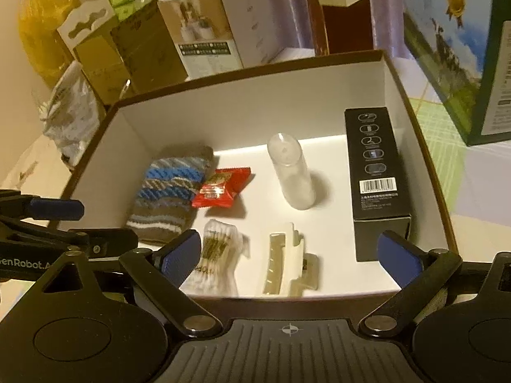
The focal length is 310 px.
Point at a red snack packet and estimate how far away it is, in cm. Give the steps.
Pixel: (220, 190)
Edges: (209, 178), (236, 198)
Size in the image = sqrt((236 - 209)^2 + (198 - 178)^2) = 34 px
Real size: about 3.9 cm
Depth = focal length * real size / size in the image = 310 * 3.9 / 34 = 35.6 cm
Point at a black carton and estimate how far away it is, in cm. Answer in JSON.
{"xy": [377, 171], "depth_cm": 24.2}
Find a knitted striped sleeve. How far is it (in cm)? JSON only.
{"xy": [171, 192], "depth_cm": 34.8}
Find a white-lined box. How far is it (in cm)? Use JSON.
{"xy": [248, 97], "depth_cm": 34.9}
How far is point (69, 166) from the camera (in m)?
0.908
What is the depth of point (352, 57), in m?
0.305
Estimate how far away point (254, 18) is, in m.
0.485
